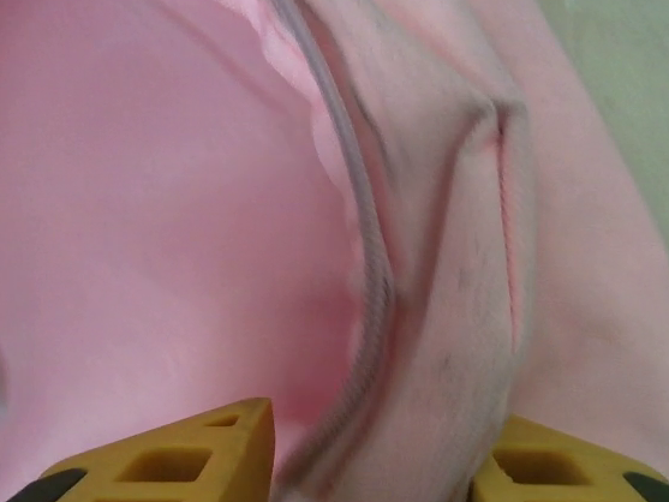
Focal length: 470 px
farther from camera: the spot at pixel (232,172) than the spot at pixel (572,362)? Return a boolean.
True

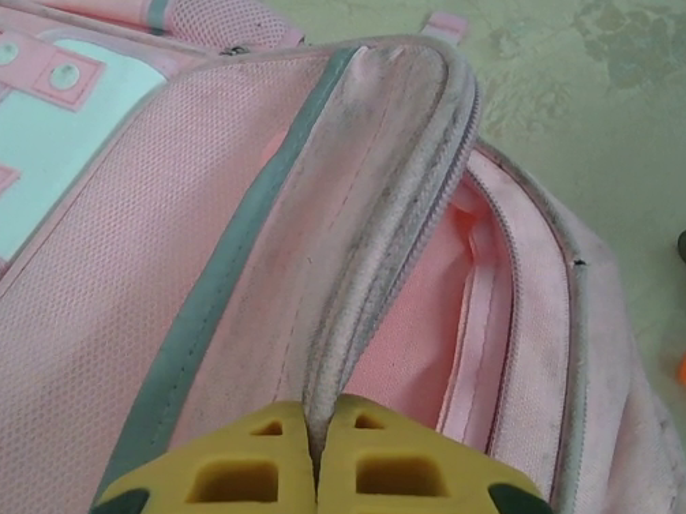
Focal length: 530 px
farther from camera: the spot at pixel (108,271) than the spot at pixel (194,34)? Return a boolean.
False

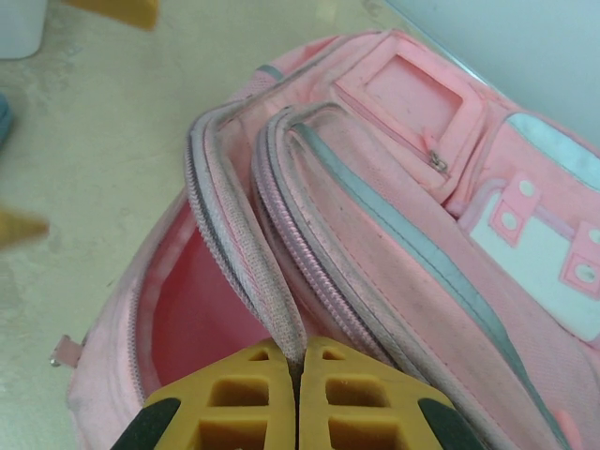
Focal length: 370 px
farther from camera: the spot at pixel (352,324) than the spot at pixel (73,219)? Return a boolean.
False

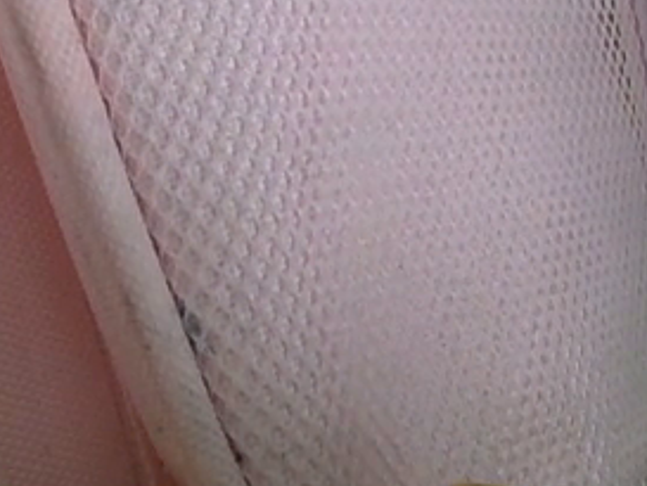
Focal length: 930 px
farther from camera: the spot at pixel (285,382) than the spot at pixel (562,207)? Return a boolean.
False

